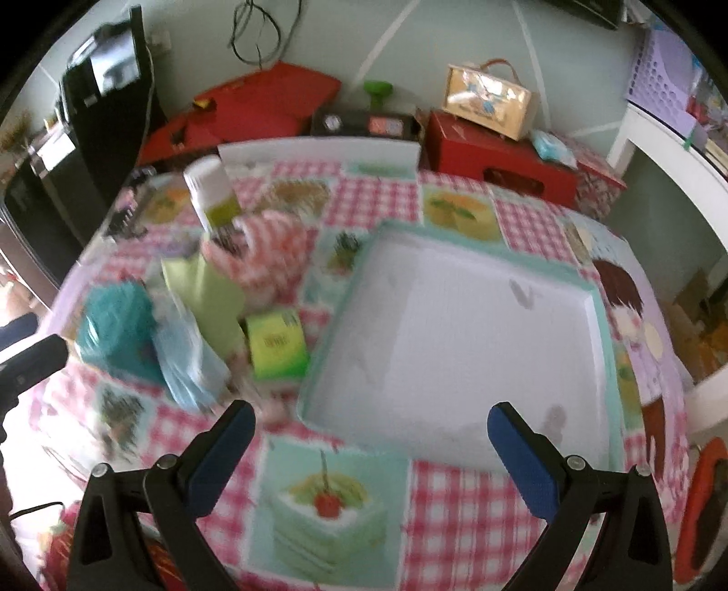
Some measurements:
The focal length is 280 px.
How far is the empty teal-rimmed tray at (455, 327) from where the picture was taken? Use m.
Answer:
about 0.257 m
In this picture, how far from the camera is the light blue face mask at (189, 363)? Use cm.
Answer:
about 18.0 cm
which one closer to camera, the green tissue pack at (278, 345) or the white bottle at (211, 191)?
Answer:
the green tissue pack
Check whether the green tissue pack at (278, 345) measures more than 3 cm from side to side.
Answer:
yes
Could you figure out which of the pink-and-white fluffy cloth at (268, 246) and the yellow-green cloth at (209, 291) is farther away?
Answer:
the pink-and-white fluffy cloth
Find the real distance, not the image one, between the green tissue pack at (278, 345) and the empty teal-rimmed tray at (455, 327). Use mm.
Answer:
about 161 mm
